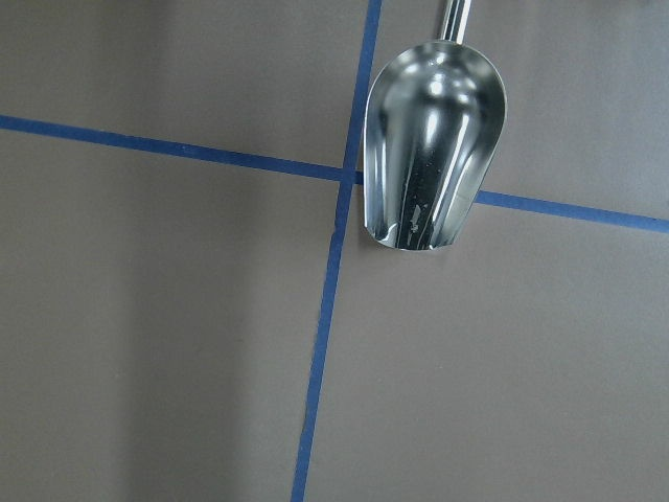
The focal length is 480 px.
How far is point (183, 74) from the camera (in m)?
0.361
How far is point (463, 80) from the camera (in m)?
0.328
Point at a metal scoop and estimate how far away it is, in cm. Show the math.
Position in the image: (432, 146)
Edges: (367, 102), (496, 145)
Span in the image = sqrt((496 - 367)**2 + (145 - 102)**2) = 136 px
True span ~ 9.5 cm
Depth = focal length * true span / span in the image = 480 * 9.5 / 136 = 33.5 cm
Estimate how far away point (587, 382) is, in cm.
38.5
